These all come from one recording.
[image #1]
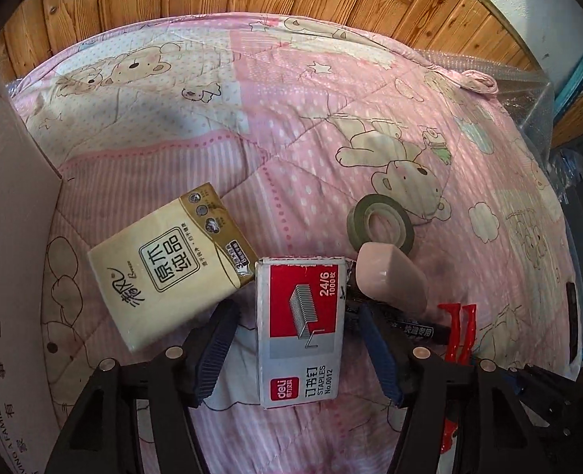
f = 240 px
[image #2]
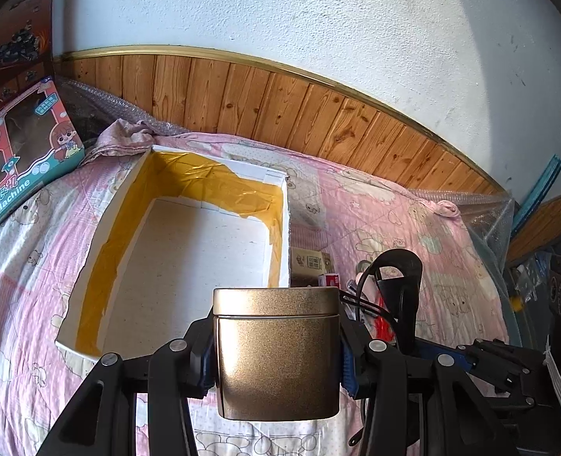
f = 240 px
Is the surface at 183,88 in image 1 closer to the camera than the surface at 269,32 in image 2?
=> yep
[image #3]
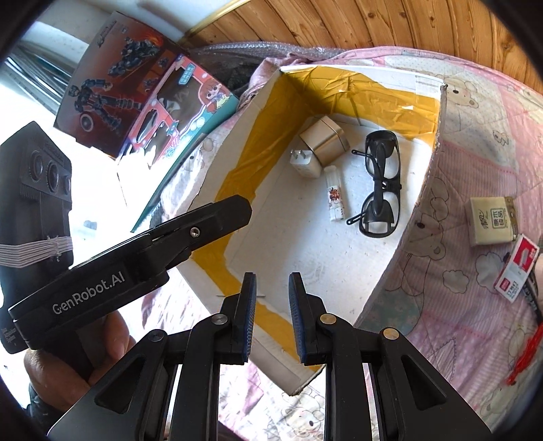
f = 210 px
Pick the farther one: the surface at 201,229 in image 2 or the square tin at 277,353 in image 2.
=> the surface at 201,229 in image 2
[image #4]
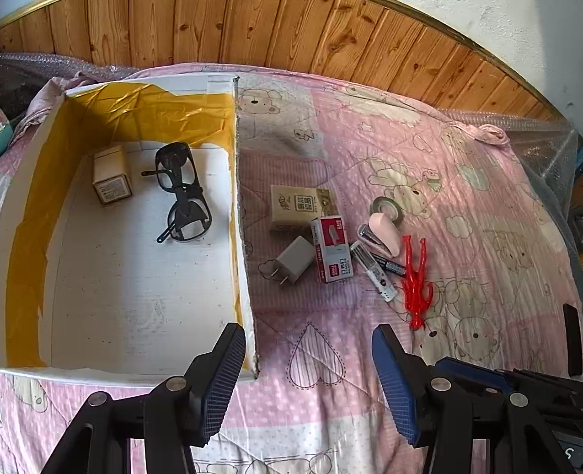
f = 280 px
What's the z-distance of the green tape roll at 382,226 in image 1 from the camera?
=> ~6.2 in
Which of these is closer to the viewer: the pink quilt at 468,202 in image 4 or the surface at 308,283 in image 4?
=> the surface at 308,283 in image 4
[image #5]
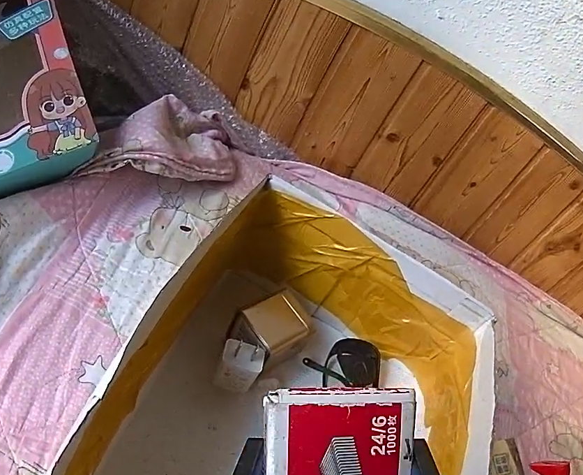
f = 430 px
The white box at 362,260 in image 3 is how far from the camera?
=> ~9.1 in
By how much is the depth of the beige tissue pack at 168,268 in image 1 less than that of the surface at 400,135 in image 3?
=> 5.4 in
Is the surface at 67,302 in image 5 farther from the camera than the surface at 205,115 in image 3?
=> nope
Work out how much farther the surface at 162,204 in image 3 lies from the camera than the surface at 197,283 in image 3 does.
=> ~10.8 in
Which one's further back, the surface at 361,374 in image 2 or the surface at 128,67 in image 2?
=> the surface at 128,67 in image 2
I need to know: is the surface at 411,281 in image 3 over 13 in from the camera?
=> nope
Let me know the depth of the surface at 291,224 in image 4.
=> ~12.5 in
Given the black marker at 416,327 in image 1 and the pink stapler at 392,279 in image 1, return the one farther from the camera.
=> the black marker
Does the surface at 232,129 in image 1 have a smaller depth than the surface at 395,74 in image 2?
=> yep
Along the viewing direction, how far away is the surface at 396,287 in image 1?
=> ~4.0 in
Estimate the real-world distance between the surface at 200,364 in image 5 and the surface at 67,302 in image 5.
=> ~5.1 in
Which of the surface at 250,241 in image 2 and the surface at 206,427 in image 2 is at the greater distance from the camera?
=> the surface at 250,241 in image 2
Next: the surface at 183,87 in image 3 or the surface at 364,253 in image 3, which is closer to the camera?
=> the surface at 364,253 in image 3
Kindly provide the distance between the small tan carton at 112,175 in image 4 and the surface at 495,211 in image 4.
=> ~25.9 in
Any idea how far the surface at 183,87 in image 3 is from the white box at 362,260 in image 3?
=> ~21.8 in
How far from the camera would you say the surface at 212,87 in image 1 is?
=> ~6.8 in
